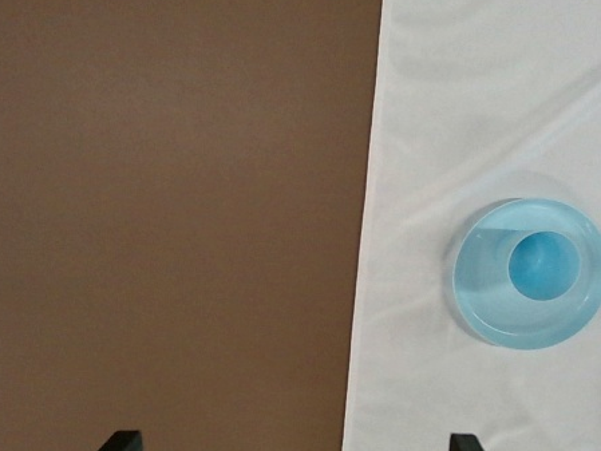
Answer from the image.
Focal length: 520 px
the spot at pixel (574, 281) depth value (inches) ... 24
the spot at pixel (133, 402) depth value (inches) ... 27
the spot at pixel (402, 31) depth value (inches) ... 23
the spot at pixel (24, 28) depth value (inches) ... 25
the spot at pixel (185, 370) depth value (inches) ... 26
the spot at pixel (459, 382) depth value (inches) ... 25
